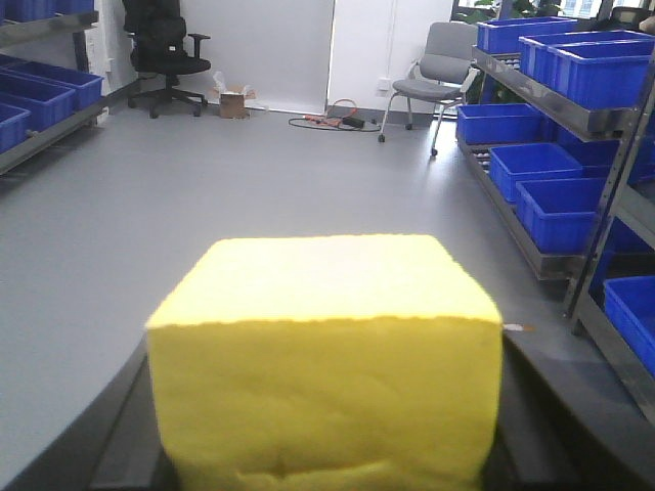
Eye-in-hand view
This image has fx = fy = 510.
1. Relative to the camera, is the surface at (236,190) farther off than the surface at (243,263)? Return a boolean.
True
2. please estimate depth for the surface at (522,285)
Roughly is fine.
It's about 7 ft away.
3. How far is the surface at (160,198) from where the picture was taken? Roughly is fine.
Approximately 9 ft.
4. How far off is the surface at (24,235) from whoever took this picture? Roughly is fine.
That's 7 ft.
